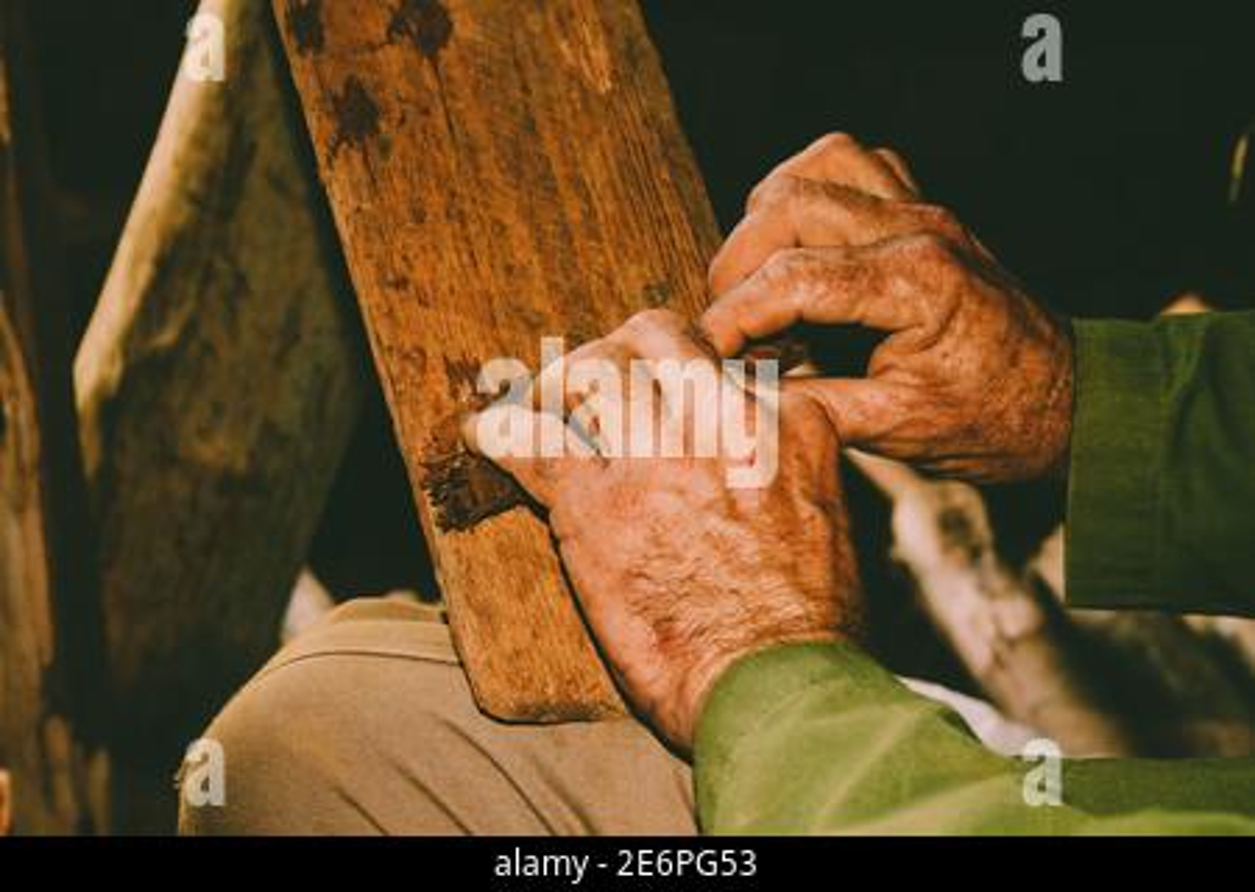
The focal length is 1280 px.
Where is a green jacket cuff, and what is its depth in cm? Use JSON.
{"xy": [1116, 466], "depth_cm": 44.8}
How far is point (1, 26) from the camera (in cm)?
59.8
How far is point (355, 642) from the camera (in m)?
0.45
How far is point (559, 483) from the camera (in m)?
0.38
